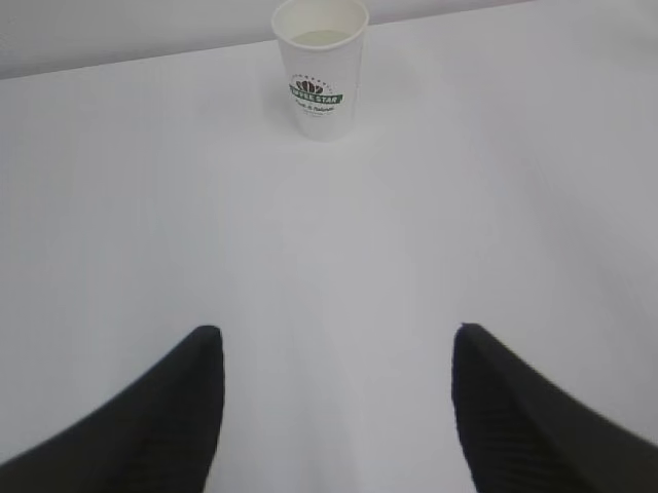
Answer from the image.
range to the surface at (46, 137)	537 mm.
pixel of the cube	Not found.
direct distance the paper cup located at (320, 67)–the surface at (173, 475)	392 mm.
